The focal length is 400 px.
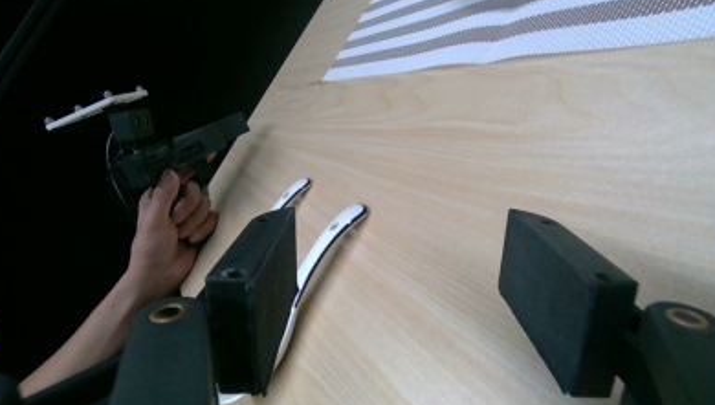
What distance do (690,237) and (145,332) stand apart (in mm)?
132

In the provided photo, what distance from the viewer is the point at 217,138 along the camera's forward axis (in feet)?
1.172

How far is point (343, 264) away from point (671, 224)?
6.00 inches

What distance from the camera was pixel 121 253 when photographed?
1.065 m

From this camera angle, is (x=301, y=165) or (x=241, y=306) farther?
(x=301, y=165)

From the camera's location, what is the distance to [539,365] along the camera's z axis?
121 mm

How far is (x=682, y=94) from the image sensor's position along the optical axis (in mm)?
127

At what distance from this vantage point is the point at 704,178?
0.111 m

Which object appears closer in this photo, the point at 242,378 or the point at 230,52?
the point at 242,378

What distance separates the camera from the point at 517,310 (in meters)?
0.092

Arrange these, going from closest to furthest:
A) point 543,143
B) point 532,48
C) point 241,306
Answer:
point 241,306 < point 543,143 < point 532,48

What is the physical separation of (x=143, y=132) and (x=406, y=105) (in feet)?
0.930

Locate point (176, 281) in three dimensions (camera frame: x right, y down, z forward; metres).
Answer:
(-0.190, 0.083, 0.419)

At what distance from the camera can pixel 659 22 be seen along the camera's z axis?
14.6cm

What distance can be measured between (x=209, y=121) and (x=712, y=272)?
1.145m

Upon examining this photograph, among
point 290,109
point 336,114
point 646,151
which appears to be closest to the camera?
point 646,151

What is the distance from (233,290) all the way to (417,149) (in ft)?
0.566

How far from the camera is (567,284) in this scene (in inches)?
2.83

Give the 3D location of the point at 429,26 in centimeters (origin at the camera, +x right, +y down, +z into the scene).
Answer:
(5.2, -12.6, 28.5)

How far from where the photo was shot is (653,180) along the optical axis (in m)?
0.121

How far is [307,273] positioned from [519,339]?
12.4 centimetres

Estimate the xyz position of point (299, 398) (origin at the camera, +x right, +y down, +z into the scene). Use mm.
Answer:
(-29, 98, 197)

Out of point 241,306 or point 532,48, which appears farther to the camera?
point 532,48
